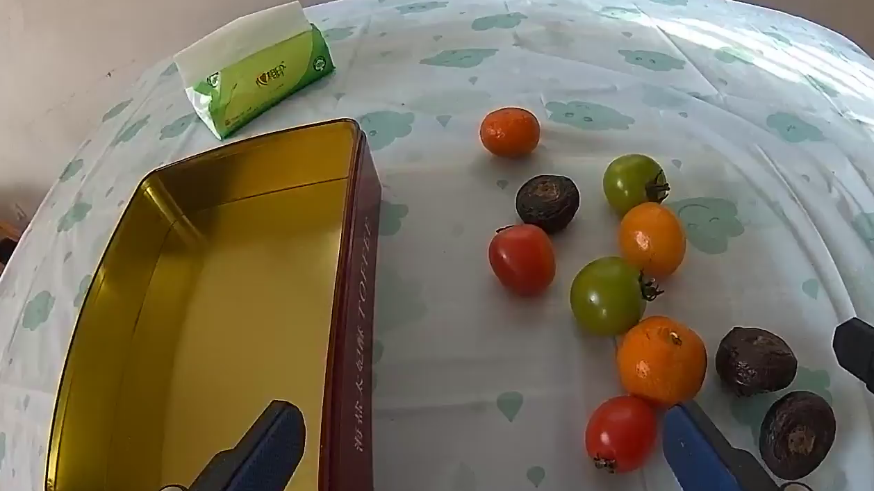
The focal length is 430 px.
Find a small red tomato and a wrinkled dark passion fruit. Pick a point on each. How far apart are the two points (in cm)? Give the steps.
Small red tomato: at (522, 258), depth ~ 19.9 cm
Wrinkled dark passion fruit: at (546, 198), depth ~ 22.5 cm
Gap across the image ~ 3.7 cm
Depth gap = 22.5 - 19.9 = 2.6 cm
Total distance = sqrt(gap across the image**2 + depth gap**2) = sqrt(3.7**2 + 2.6**2) = 4.5 cm
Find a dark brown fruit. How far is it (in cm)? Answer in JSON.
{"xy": [754, 361], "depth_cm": 15.9}
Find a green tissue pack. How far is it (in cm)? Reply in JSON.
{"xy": [268, 54], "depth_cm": 31.1}
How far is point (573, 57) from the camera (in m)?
0.355
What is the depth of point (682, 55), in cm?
36.4
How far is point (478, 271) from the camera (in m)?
0.225
